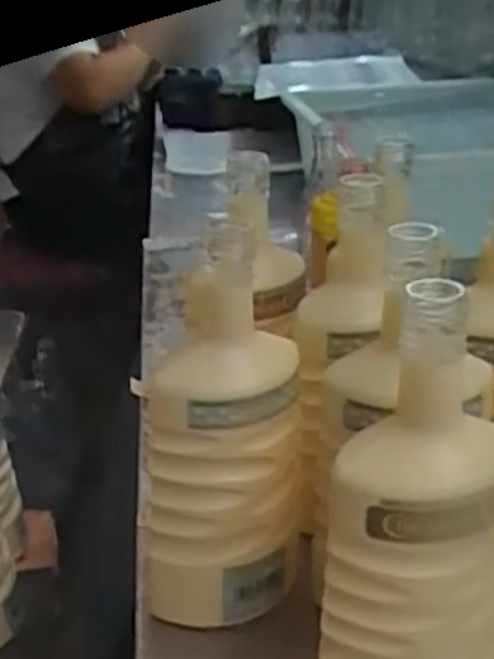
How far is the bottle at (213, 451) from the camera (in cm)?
54.0
